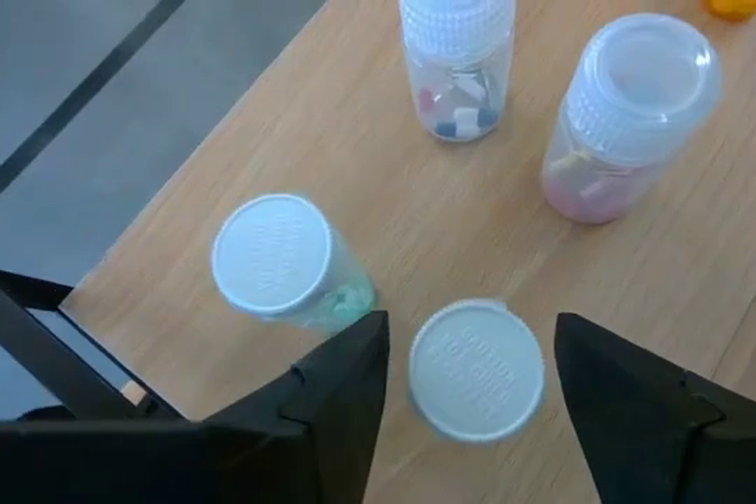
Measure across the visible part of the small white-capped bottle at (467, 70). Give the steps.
True size ≈ 3.2 cm
Edges: (408, 70), (508, 70)
Size in pixels = 508 − 408 = 100 px
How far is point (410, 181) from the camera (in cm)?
16.5
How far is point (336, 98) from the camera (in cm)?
17.7
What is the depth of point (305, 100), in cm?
17.7
